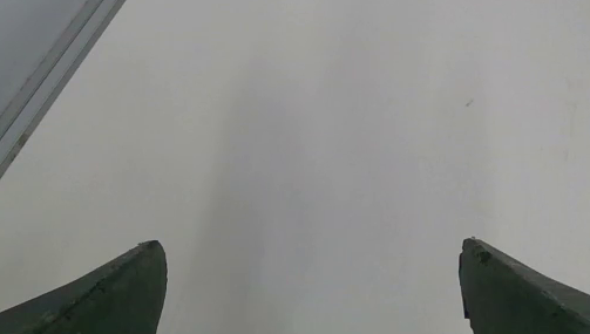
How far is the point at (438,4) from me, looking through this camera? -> 35.3 cm
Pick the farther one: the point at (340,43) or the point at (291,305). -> the point at (340,43)
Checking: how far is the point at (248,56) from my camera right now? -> 32.8 cm
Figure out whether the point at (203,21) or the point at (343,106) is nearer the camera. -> the point at (343,106)
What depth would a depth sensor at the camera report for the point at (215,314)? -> 23.0 cm
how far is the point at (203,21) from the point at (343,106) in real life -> 12.0 cm
